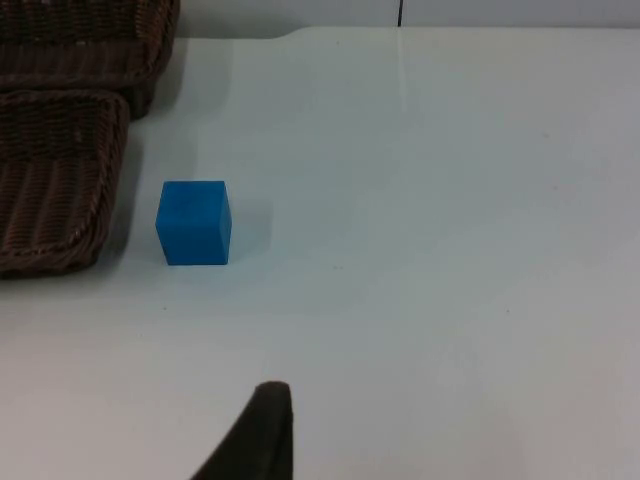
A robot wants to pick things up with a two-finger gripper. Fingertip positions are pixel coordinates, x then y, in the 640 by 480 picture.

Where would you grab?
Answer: [[153, 253], [235, 203]]

